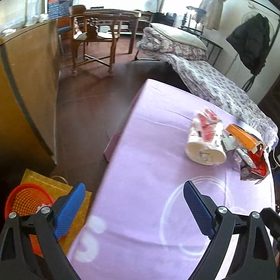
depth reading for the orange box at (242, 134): 0.238 metres
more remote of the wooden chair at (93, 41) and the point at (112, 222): the wooden chair at (93, 41)
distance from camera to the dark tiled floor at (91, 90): 1.084 metres
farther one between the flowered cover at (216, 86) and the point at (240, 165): the flowered cover at (216, 86)
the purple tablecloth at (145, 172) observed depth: 0.204 metres
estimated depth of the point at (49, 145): 0.553 metres
